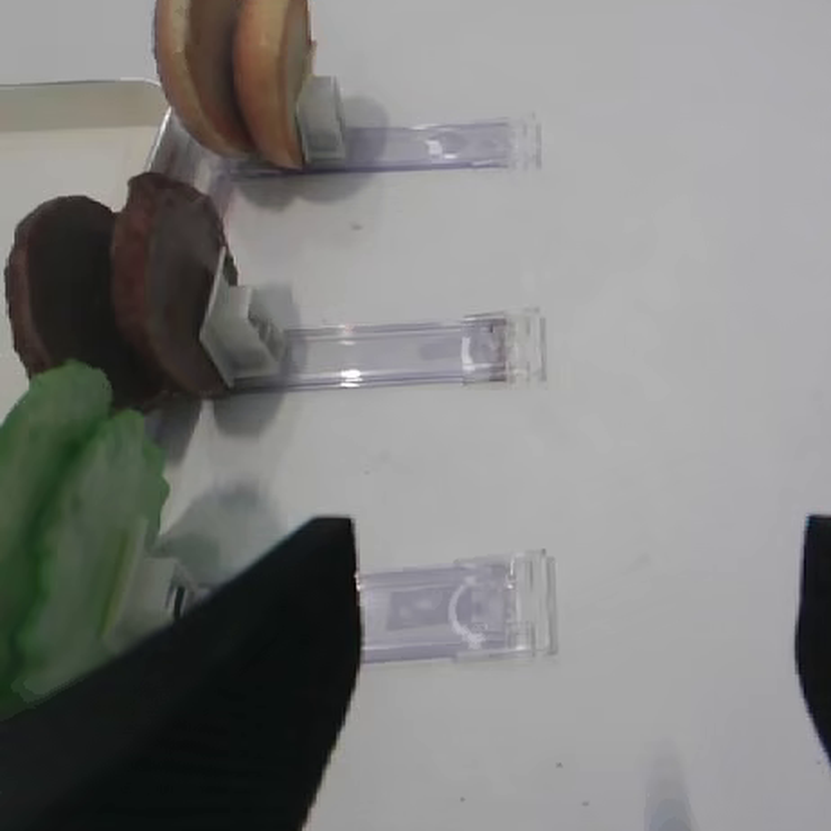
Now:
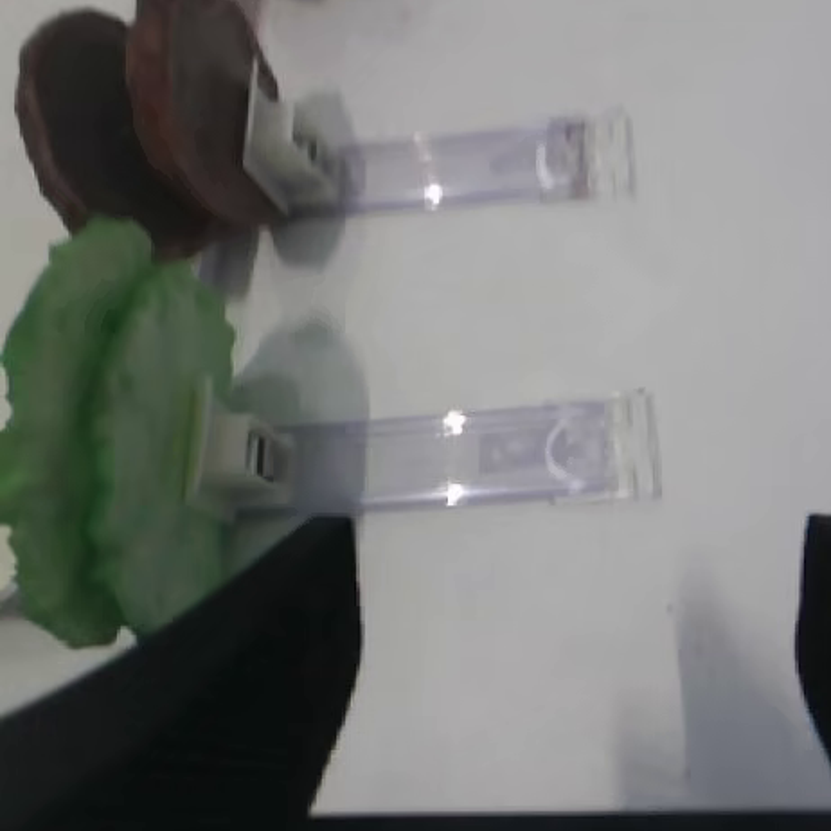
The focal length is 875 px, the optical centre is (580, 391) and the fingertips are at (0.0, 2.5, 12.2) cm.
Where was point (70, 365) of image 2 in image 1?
[33, 478]
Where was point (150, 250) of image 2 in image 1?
[110, 400]
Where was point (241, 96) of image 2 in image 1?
[207, 278]
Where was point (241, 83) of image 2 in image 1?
[208, 268]
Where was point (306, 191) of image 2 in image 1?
[251, 367]
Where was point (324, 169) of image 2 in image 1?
[270, 349]
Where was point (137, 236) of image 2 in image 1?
[103, 383]
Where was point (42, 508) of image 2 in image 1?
out of view
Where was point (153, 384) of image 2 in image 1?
[96, 514]
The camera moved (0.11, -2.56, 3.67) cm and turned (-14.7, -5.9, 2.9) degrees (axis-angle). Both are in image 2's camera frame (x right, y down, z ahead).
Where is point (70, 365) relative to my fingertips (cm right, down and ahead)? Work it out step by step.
Match in image 1: (33, 478)
Lens distortion: small
Corrected for the turn = (33, 478) rotated by (14.7, 5.9, -2.9) degrees = (149, 278)
Parallax in y = 278 − 365 = -87 px
Pixels from centre = 278 − 391 = -113 px
Depth = (focal length × move down − pixels from centre × move ahead) ÷ parallax = (875 × (-2.56) − (-113) × 3.67) ÷ (-87) = (-2240 − (-414.71)) ÷ (-87) = -1825.29 ÷ (-87) = 21.0 cm
Right of the camera ≈ -12.1 cm
Down from the camera ≈ -0.6 cm
From the fingertips = (right, down, depth) − fingertips = (-12.1, -0.6, 21.0) − (0.0, 2.5, 12.2) = (-12.1, -3.1, 8.8) cm
Between the fingers? no
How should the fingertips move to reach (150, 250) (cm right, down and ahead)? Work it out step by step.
Match in image 1: (110, 400)
Lens distortion: small
Corrected for the turn = (110, 400) rotated by (14.7, 5.9, -2.9) degrees = (205, 198)
Parallax in x = 205 − 150 = 55 px
Pixels from centre = 205 − 580 = -375 px
Depth = (focal length × move right − pixels from centre × move ahead) ÷ parallax = (875 × 0.11 − (-375) × 3.67) ÷ 55 = (96.25 − (-1376.25)) ÷ 55 = 1472.5 ÷ 55 = 26.8 cm
Right of the camera = (x − centre x) × depth ÷ focal length = (150 − 580) × 26.8 ÷ 875 = -13.2 cm
Down from the camera = (y − centre y) × depth ÷ focal length = (250 − 391) × 26.8 ÷ 875 = -4.3 cm
From the fingertips = (right, down, depth) − fingertips = (-13.2, -4.3, 26.8) − (0.0, 2.5, 12.2) = (-13.2, -6.8, 14.6) cm
Between the fingers? no
